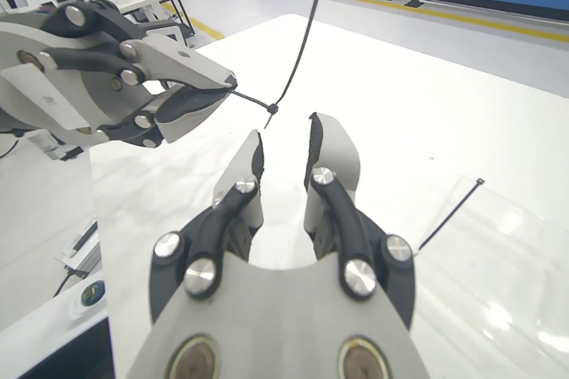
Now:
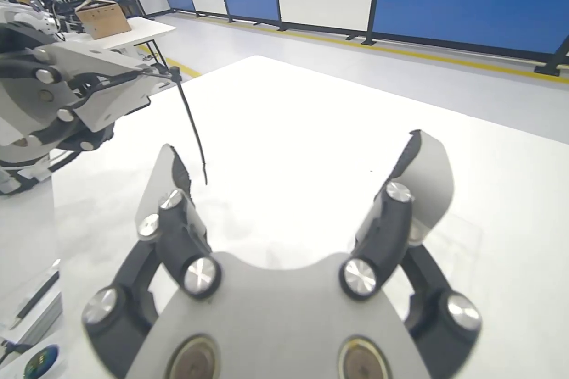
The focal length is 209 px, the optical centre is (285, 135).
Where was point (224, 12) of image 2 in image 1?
out of view
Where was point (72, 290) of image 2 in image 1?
[111, 252]
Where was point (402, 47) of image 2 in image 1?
[455, 9]
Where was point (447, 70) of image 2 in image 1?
[508, 41]
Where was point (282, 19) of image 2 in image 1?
out of view
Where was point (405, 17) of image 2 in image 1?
out of view
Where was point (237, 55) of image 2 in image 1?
[264, 16]
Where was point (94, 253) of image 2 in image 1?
[130, 218]
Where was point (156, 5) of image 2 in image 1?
out of view
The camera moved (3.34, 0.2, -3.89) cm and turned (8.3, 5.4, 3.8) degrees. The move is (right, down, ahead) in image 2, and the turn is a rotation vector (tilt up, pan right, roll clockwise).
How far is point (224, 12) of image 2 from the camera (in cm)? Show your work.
Same point in image 1: out of view, so can't triangulate
Depth: about 370.9 cm
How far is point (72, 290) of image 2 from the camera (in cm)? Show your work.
Same point in image 1: (111, 252)
Lens distortion: too large to triangulate
Depth: about 22.3 cm
